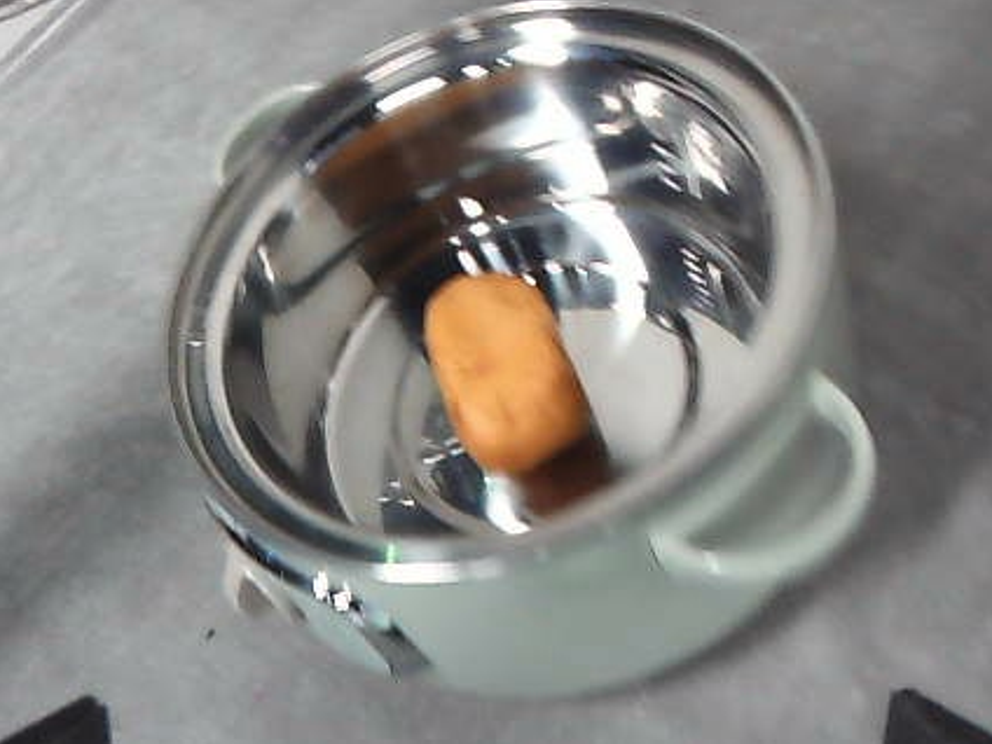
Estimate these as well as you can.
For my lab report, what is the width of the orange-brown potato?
about 4.7 cm
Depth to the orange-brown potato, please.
about 38.2 cm
